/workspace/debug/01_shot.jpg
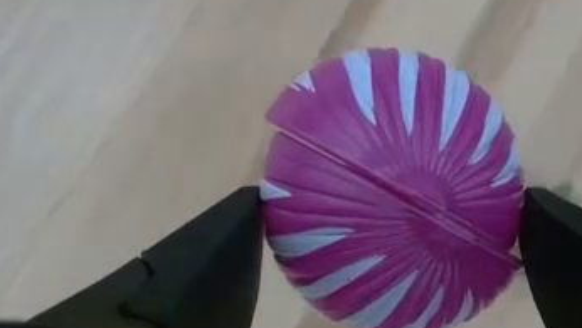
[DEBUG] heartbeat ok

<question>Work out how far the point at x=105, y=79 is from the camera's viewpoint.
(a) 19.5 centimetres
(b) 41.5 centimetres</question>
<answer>a</answer>
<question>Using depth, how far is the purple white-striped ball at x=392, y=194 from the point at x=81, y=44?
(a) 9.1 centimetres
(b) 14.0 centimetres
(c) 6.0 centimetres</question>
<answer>b</answer>
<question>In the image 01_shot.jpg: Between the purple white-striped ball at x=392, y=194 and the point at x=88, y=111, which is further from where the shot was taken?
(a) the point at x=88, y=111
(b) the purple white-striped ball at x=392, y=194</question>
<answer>a</answer>
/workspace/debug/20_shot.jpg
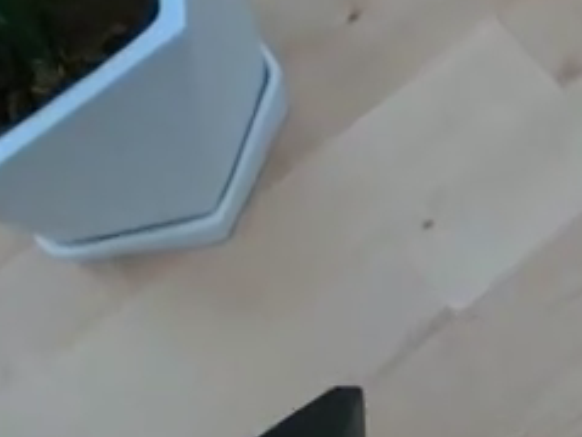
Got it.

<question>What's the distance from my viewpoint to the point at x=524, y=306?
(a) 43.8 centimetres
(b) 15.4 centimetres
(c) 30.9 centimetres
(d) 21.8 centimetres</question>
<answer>c</answer>
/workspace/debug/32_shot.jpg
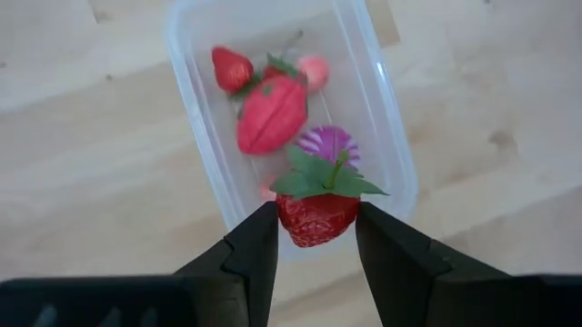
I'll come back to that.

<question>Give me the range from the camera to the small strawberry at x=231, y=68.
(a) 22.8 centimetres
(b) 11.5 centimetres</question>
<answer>a</answer>
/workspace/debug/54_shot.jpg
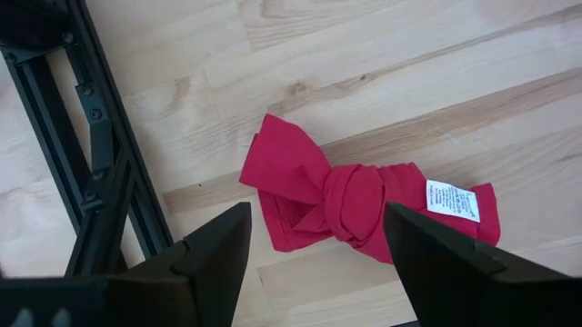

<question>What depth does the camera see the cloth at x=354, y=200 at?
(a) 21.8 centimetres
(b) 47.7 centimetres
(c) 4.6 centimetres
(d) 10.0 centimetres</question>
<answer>a</answer>
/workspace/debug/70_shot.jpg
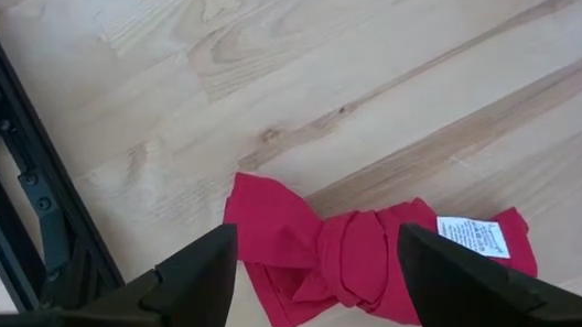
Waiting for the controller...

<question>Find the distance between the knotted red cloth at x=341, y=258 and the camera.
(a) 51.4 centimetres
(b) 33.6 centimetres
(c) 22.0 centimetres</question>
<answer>c</answer>
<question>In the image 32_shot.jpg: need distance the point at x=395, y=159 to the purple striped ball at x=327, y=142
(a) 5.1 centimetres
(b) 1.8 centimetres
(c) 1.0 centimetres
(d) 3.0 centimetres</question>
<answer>a</answer>
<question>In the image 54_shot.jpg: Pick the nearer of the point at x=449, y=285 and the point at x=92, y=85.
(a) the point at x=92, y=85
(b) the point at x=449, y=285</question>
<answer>b</answer>
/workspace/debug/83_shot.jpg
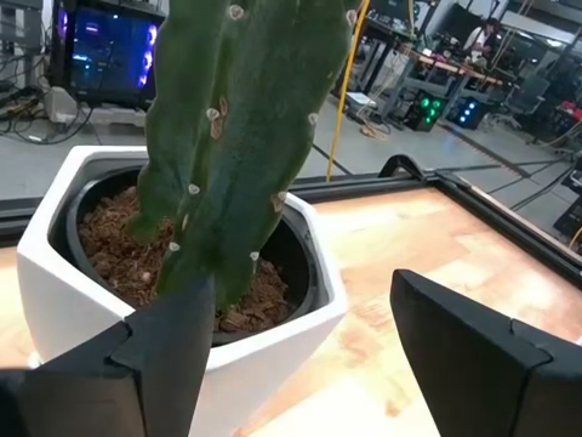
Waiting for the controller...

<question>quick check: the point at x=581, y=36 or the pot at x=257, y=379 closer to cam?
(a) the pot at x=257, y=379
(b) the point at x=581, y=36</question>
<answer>a</answer>
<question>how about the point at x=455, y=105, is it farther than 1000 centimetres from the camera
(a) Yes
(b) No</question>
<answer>b</answer>
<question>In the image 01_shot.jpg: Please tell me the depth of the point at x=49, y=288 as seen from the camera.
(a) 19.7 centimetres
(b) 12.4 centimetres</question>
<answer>a</answer>
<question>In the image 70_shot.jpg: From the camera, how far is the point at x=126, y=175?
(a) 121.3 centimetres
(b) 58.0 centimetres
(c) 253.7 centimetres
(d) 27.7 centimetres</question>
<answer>d</answer>
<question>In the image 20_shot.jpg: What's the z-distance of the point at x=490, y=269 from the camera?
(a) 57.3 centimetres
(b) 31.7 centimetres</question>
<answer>b</answer>
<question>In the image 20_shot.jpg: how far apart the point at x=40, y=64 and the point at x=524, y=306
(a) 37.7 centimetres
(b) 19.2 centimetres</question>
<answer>b</answer>
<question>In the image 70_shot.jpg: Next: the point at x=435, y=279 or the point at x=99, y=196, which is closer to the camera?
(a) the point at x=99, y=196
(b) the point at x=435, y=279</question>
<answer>b</answer>
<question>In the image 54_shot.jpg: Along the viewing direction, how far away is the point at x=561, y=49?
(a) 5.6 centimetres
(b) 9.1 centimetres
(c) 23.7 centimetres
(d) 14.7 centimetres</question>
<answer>c</answer>
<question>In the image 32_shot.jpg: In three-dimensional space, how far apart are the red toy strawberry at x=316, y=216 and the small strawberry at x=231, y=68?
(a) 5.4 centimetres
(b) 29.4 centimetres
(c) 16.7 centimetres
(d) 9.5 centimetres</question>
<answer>c</answer>
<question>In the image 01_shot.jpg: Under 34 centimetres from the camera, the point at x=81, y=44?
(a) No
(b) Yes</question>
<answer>b</answer>
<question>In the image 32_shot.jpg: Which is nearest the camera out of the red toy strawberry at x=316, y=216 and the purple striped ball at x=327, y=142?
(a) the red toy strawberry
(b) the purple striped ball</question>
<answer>a</answer>
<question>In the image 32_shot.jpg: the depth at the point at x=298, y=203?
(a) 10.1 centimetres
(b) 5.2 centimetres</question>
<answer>a</answer>
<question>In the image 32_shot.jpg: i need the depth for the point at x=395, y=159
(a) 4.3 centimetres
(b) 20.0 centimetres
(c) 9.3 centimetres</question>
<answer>b</answer>
